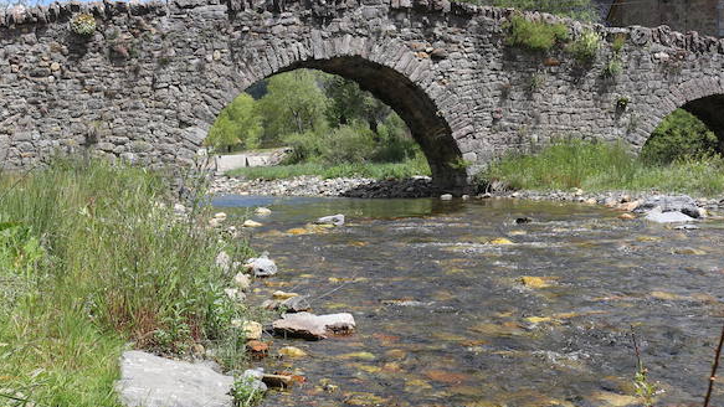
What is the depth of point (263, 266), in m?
6.70
